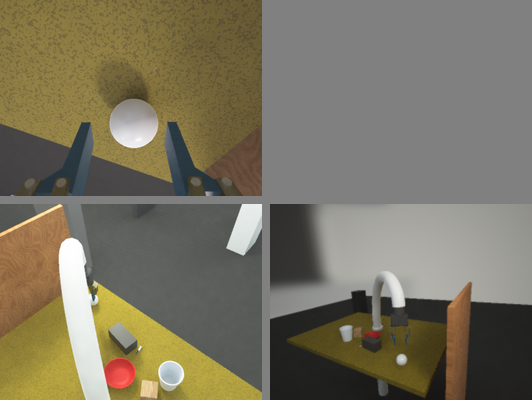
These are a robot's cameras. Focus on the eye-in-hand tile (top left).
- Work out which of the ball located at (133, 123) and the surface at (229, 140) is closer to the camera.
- the ball located at (133, 123)
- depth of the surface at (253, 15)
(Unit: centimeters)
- 17.9 cm
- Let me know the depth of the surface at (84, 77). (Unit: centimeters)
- 21.7 cm
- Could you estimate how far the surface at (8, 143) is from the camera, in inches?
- 48.5 in
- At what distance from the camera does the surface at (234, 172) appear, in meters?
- 0.357 m
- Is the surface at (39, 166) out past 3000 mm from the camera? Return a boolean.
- false
